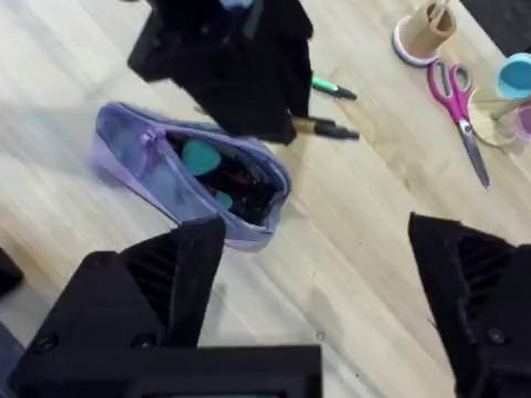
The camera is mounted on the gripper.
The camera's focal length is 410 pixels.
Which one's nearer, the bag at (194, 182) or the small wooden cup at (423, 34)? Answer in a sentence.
Of the bag at (194, 182) and the small wooden cup at (423, 34), nearest the camera position is the bag.
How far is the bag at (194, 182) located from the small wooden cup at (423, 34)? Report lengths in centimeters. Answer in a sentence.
The direct distance between the bag at (194, 182) and the small wooden cup at (423, 34) works out to 39 centimeters.
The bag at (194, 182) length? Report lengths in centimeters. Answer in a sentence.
In real life, the bag at (194, 182) is about 21 centimeters long.
